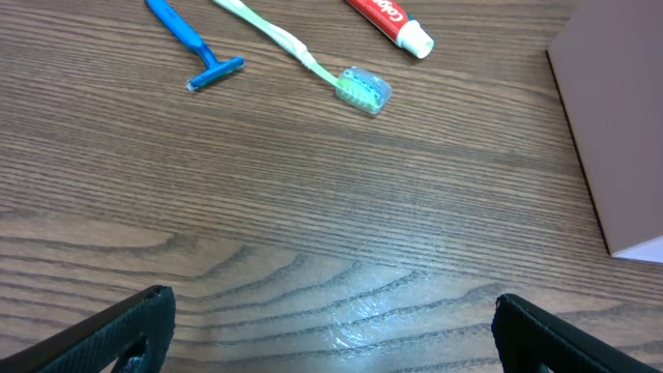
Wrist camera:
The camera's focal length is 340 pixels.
Estimate how far the red toothpaste tube at column 392, row 21 sits to the left or right of the gripper tips. right by 1.8 inches
Estimate how far the toothbrush at column 300, row 52 sits to the left or right of the gripper tips. left by 0.9 inches
Estimate how far the blue razor at column 192, row 41 sits to the left or right of the gripper tips. left by 3.8 inches
How far up or down in the gripper frame must the TCP shift to be aligned with the red toothpaste tube at column 392, row 21? up by 2.9 inches
How much up-down offset separates the toothbrush at column 300, row 52 from the TCP's approach line in the tool frame? up by 2.1 inches
What's the approach distance from the fingertips to the blue razor at column 192, row 41? 7.1 inches
